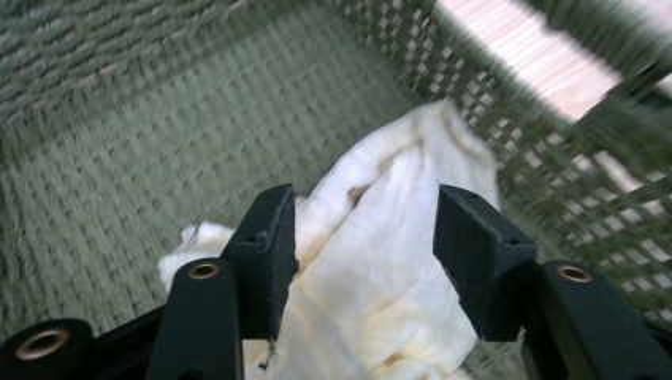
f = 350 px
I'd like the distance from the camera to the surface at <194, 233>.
20 cm.
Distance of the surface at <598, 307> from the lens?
6 cm.
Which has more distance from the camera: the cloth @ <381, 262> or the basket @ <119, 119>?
The basket.
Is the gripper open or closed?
The gripper is open.
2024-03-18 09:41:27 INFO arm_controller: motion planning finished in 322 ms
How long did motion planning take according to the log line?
Motion planning took 322 ms.
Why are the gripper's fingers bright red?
They aren't red; they're black.
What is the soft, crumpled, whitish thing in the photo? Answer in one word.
Cloth
